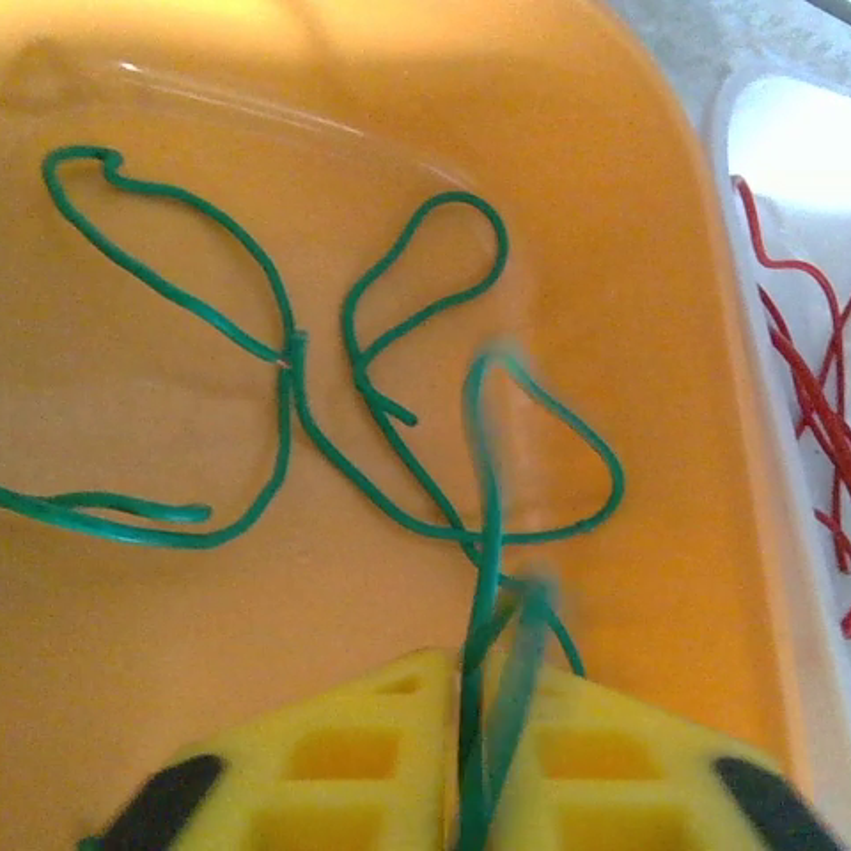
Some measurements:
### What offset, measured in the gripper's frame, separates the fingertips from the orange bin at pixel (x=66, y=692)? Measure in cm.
Left: 7.4 cm, down: 2.7 cm, forward: 2.4 cm.

